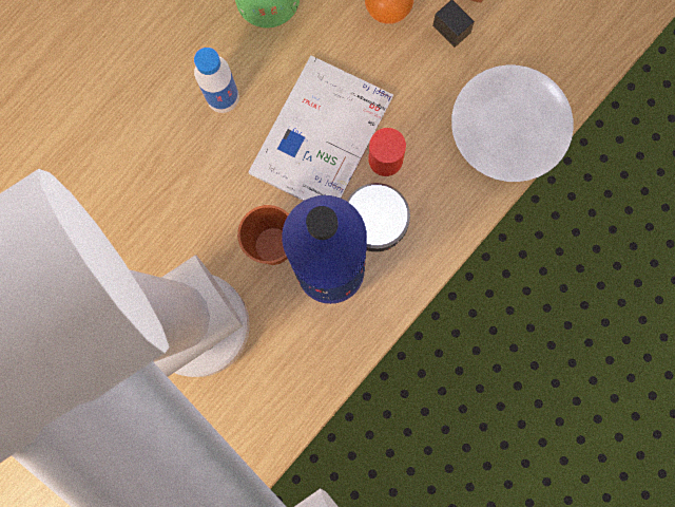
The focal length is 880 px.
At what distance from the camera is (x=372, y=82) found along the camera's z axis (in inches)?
46.21

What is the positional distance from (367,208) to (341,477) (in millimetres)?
909

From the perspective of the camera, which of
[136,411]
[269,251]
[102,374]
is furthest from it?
[269,251]

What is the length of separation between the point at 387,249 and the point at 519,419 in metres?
0.876

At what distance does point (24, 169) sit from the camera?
3.816 feet

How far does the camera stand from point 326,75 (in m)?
1.167

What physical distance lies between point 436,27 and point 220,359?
52.3 centimetres

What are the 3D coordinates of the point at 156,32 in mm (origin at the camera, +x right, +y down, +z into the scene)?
(-246, -300, 1192)

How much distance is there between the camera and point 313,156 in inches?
45.23

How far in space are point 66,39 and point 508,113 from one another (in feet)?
1.983

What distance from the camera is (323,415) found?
3.618ft

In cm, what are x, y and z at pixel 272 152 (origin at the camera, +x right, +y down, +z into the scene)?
(-8.5, -13.2, 115.1)

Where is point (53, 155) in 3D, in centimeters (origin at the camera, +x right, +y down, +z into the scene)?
(-37.8, -13.0, 116.6)

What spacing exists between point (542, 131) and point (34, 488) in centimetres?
79.3

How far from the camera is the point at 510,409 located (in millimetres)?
1865

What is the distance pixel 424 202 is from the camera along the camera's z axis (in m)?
1.145

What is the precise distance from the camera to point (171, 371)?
981 millimetres

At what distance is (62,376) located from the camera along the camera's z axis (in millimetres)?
359

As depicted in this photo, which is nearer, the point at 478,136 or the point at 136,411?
the point at 136,411

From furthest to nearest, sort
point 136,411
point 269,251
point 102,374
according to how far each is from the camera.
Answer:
point 269,251
point 136,411
point 102,374

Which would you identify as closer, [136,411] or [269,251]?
[136,411]

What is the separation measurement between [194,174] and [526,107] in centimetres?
44.8
